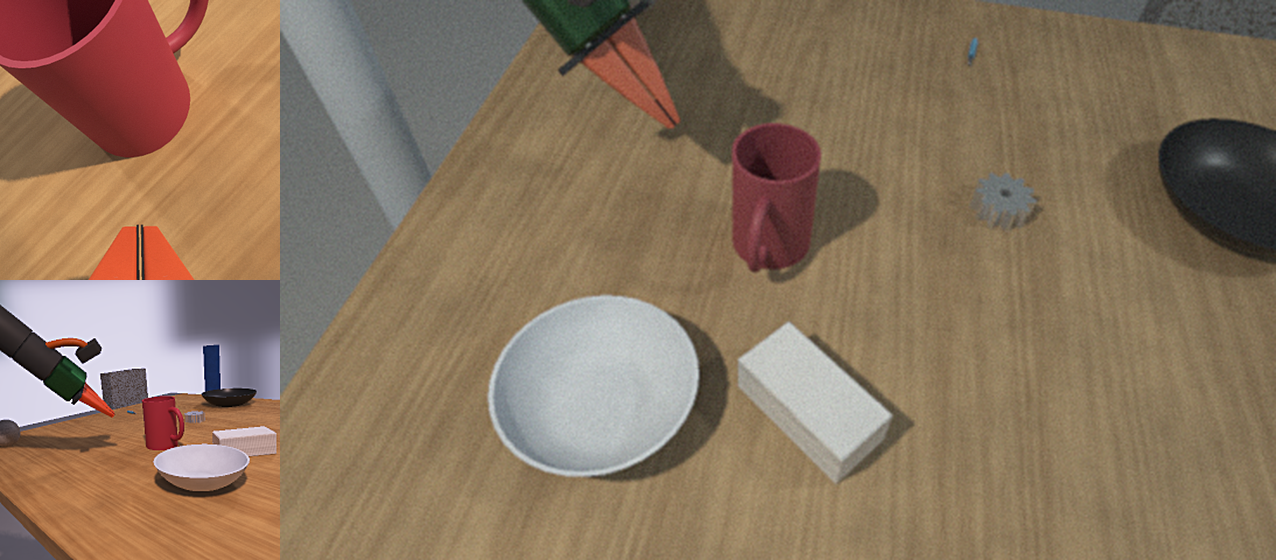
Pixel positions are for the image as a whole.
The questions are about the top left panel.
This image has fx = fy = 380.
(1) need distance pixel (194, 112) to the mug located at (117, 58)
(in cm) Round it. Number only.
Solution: 9
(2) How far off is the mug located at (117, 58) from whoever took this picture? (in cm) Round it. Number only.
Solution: 15
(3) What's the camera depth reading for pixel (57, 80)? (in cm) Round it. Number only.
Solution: 15
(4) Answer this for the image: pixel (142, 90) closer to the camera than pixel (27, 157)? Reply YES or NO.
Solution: YES.
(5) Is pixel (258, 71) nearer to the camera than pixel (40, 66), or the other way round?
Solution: pixel (40, 66)
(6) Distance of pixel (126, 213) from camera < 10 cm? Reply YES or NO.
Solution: NO.
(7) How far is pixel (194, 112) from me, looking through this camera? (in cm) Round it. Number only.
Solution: 22
